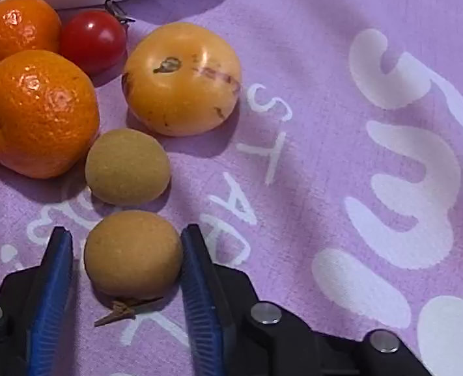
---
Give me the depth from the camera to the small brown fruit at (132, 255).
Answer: 4.3 inches
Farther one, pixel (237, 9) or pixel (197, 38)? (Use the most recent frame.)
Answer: pixel (237, 9)
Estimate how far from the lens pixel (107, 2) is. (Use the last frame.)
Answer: 6.8 inches
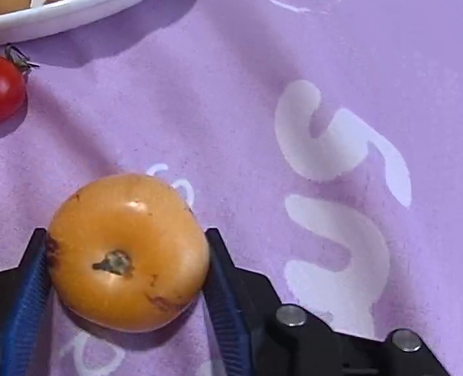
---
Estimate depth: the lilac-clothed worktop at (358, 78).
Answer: 7.9 inches
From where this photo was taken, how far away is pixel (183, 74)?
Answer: 7.2 inches
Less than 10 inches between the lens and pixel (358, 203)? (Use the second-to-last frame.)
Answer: yes
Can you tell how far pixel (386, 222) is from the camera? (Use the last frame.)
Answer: 5.6 inches
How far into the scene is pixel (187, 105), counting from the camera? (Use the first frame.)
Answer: 5.4 inches
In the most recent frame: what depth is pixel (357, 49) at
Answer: 8.5 inches
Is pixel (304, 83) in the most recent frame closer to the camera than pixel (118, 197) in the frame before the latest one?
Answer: no
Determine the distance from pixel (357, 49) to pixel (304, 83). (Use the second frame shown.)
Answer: 2.6 inches
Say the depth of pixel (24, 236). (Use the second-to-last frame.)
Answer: 5.1 inches
